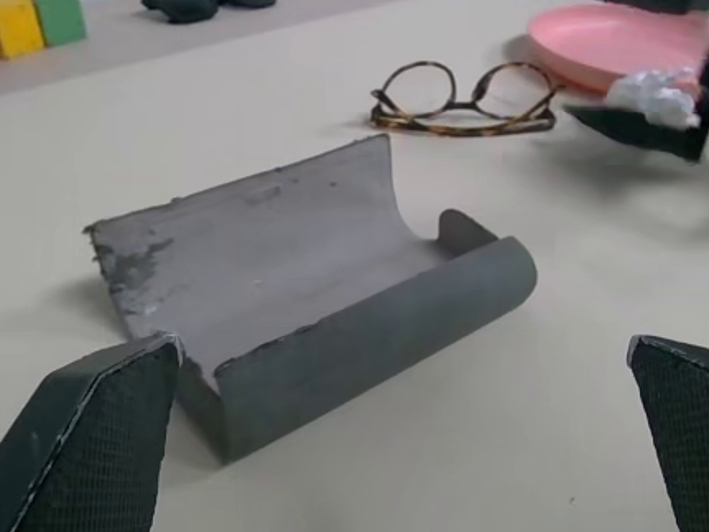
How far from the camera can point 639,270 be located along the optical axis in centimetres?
31.5

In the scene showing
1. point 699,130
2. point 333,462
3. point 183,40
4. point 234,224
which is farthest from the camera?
point 183,40

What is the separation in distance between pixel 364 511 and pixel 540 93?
39.3cm

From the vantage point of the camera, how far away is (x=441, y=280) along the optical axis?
0.849 ft

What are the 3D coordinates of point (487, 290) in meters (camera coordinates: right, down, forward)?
(0.055, 0.011, 0.271)

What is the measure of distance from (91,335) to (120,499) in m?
0.20

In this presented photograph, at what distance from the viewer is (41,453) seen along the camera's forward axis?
62mm

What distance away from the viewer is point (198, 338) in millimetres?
257

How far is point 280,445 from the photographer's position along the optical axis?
22.0 cm

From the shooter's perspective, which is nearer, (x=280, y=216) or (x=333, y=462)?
(x=333, y=462)

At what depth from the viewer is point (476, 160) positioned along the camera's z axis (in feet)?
1.34

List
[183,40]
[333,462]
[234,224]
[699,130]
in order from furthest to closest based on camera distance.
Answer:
1. [183,40]
2. [699,130]
3. [234,224]
4. [333,462]

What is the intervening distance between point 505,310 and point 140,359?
21.5cm

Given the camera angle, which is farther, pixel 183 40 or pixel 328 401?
pixel 183 40

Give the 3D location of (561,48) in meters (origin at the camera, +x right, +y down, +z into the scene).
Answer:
(0.179, -0.187, 0.571)

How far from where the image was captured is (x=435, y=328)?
0.26 metres

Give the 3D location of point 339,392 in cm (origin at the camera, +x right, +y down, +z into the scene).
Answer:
(-0.5, 4.7, 23.6)

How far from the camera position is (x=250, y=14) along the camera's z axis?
2.243ft

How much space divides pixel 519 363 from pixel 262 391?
0.351ft

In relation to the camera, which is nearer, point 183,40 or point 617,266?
point 617,266

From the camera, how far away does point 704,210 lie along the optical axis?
365mm

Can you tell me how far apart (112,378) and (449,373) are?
19.1 cm

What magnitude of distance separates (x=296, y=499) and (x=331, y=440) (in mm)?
27
